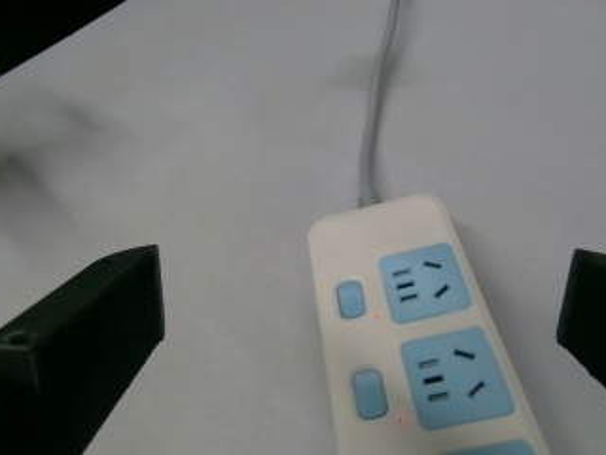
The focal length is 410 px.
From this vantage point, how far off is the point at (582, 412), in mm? 161 mm
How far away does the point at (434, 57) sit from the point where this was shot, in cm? 31.4 cm
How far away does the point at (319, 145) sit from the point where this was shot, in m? 0.289 m
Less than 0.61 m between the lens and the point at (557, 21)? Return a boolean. true
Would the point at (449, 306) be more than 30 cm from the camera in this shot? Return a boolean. false
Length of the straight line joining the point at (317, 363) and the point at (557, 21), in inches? 12.0 in
